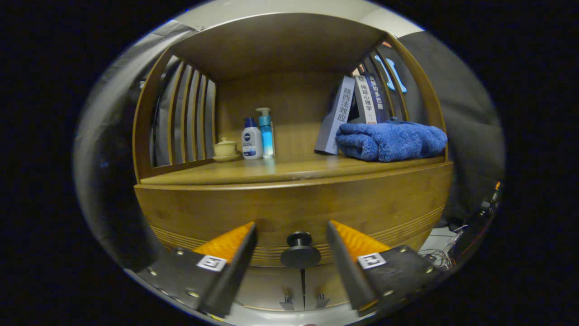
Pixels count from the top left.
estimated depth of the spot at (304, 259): 10.6 centimeters.
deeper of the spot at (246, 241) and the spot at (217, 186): The spot at (217, 186).
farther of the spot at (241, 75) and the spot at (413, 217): The spot at (241, 75).
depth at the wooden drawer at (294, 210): 13.7 centimeters.
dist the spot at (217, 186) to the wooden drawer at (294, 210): 8.3 centimeters.
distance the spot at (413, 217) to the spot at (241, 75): 65.5 centimeters.
